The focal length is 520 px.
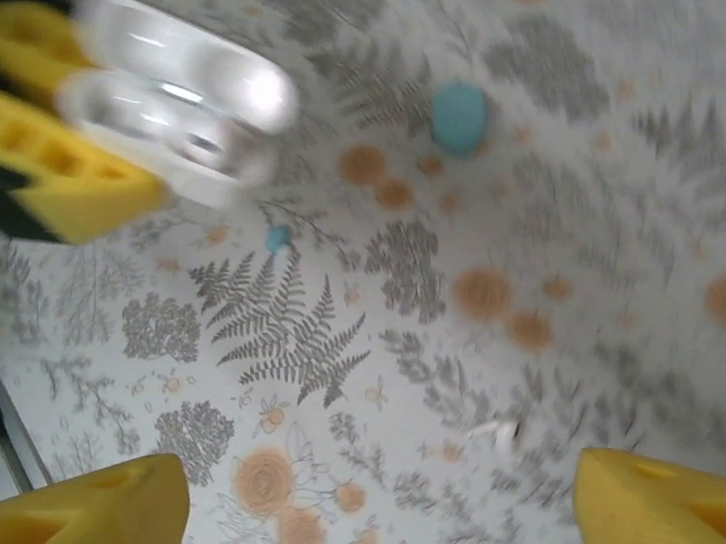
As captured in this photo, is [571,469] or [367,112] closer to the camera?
[571,469]

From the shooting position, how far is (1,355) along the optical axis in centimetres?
39.9

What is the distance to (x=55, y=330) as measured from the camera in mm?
402

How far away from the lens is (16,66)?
157mm

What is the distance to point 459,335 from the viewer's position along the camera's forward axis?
1.167 feet

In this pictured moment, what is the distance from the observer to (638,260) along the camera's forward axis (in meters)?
0.360

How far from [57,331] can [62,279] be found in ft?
0.150

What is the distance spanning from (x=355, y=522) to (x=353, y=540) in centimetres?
1.1

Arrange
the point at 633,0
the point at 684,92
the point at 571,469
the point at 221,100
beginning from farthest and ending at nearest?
the point at 633,0 > the point at 684,92 > the point at 571,469 > the point at 221,100

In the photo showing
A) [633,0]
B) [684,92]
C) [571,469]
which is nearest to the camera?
[571,469]

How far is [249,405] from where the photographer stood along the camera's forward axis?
0.356 metres

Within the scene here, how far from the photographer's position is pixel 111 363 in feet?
1.259

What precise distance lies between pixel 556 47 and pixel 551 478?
0.357 metres

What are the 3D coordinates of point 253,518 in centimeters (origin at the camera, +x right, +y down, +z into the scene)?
(-7.0, 15.8, 32.6)

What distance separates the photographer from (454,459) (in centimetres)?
32.3

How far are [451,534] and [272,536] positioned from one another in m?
0.112

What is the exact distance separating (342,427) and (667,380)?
0.702 feet

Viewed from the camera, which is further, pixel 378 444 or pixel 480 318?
pixel 480 318

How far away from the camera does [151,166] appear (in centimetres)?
15.6

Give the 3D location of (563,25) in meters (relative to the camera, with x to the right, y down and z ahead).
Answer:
(0.181, -0.222, 0.458)

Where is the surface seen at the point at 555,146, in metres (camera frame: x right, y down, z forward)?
(0.154, -0.100, 0.407)

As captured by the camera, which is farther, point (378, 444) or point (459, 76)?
point (459, 76)

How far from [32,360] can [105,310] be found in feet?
0.214
